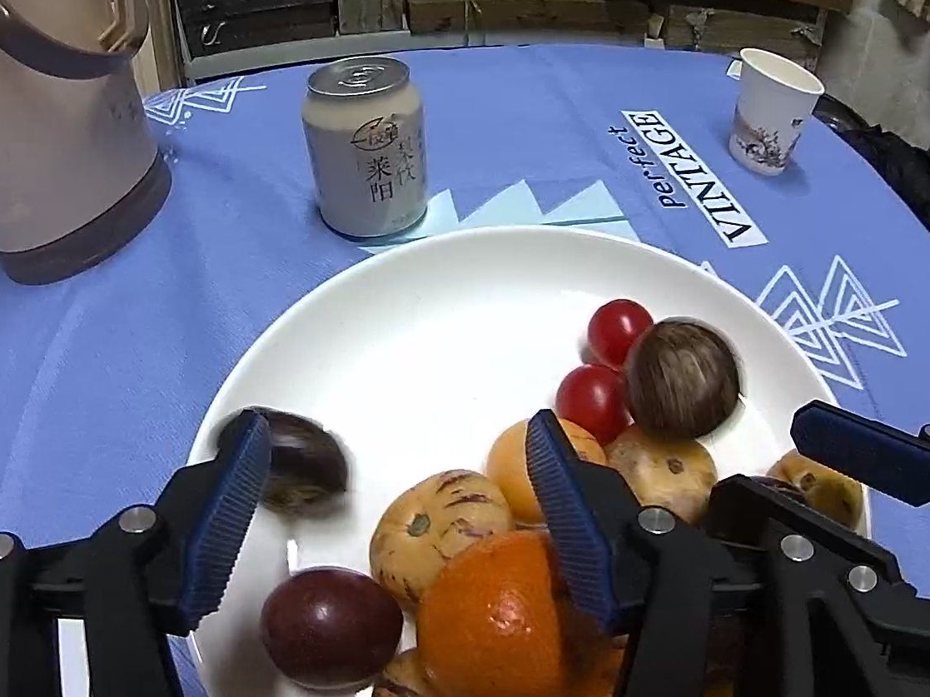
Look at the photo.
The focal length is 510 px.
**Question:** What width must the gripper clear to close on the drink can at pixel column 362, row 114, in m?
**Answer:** 0.060

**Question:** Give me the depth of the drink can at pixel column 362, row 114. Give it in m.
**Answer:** 0.238

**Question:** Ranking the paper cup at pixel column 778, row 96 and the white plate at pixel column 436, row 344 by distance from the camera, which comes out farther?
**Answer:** paper cup

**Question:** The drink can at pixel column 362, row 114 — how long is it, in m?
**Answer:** 0.101

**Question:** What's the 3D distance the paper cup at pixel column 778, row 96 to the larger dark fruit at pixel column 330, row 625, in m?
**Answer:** 0.399

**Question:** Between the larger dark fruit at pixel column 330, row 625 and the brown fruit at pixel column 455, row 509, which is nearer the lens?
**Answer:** larger dark fruit

